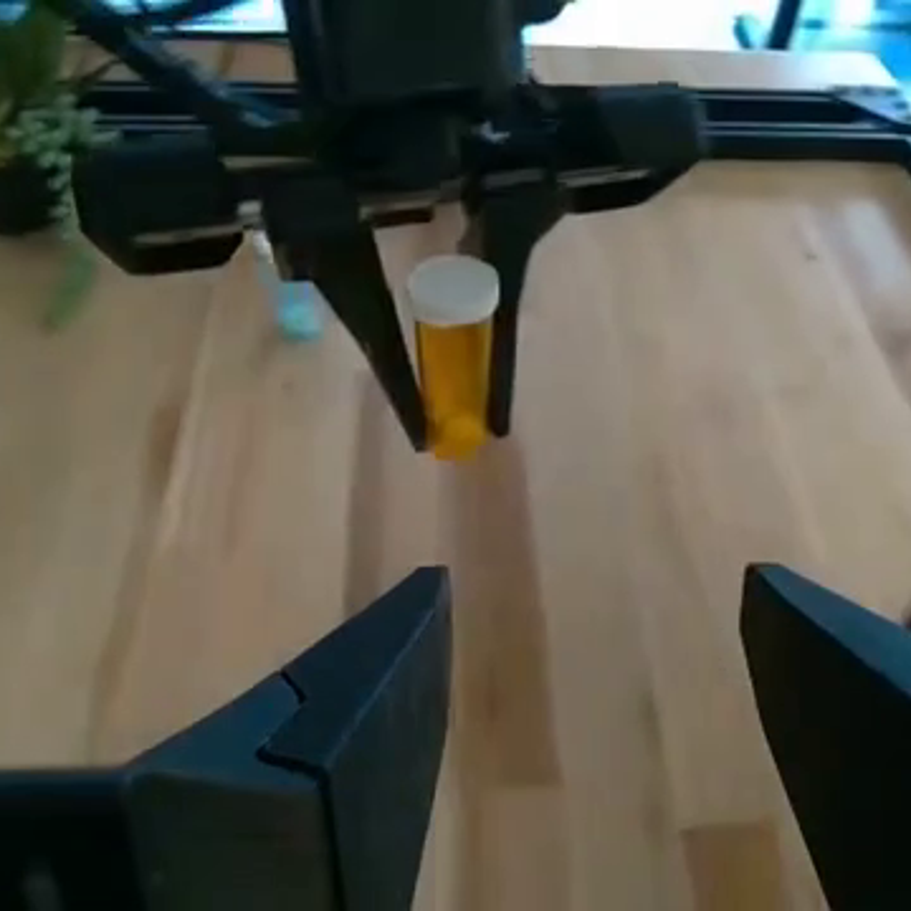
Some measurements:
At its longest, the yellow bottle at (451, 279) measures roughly 0.068 meters.
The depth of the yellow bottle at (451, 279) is 0.245 meters.
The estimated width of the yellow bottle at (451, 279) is 0.022 meters.
